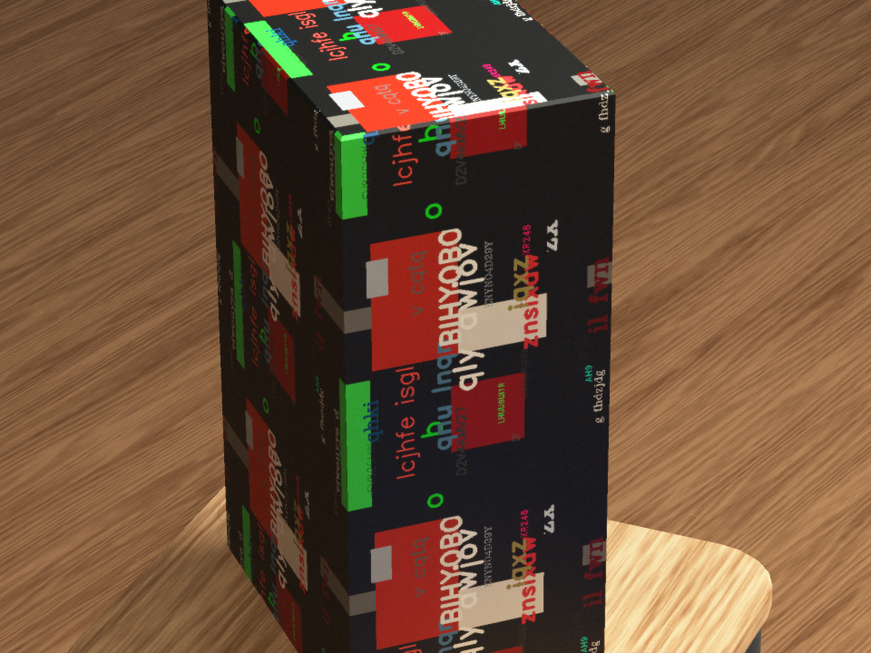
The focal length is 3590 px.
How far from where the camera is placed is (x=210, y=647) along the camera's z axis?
89.1 centimetres

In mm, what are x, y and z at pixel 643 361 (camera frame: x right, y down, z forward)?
(86, 14, 1489)

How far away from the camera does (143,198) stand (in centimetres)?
162.7

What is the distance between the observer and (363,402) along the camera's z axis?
81.5 cm

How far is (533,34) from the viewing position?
0.83 meters

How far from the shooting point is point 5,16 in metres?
1.81

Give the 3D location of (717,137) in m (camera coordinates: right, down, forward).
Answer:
(0.132, -0.088, 1.681)

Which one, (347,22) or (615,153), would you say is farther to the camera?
(615,153)

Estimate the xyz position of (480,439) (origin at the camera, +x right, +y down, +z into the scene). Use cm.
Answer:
(1.0, 2.6, 83.2)

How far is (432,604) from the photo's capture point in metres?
0.85

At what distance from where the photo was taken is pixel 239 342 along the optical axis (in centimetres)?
88.7

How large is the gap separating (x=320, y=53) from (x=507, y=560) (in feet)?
0.42

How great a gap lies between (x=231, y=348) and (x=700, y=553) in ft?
0.44

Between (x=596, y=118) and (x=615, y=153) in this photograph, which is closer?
(x=596, y=118)

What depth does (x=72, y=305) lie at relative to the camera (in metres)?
1.54

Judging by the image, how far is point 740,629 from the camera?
2.943 feet

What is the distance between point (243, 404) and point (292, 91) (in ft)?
0.37

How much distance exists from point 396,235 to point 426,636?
0.11 meters

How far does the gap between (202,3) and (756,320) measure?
429mm
